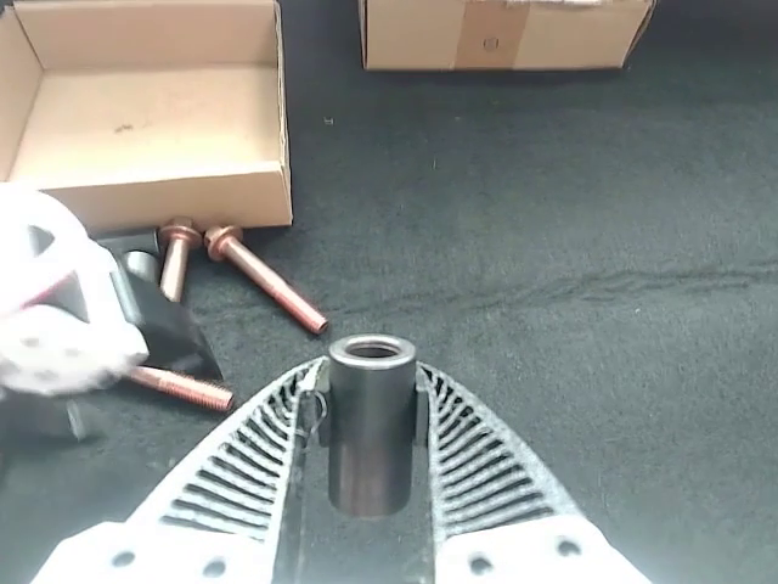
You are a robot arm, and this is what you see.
[request] How broad is the upright grey sleeve at (x=371, y=426) in cm? Use a full sentence.
[reply] The width across the upright grey sleeve at (x=371, y=426) works out to 2.0 cm.
[request] Please, the length of the upright grey sleeve at (x=371, y=426) in cm? Use a full sentence.
[reply] The length of the upright grey sleeve at (x=371, y=426) is about 4.0 cm.
